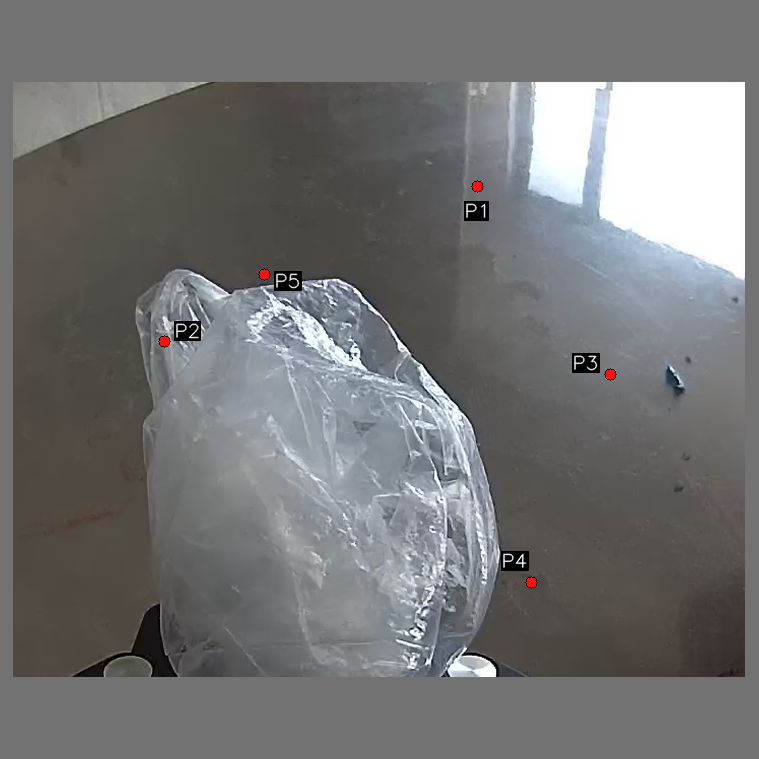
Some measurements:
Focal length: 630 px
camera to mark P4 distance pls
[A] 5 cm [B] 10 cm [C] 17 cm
[C] 17 cm
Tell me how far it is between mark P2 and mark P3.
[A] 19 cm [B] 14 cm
[A] 19 cm
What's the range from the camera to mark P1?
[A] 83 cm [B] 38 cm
[B] 38 cm
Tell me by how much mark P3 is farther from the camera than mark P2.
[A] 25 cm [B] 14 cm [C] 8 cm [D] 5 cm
[B] 14 cm
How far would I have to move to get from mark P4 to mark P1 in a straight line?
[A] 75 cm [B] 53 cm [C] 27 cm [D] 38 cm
[C] 27 cm
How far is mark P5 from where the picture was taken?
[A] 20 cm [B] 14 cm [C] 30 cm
[C] 30 cm
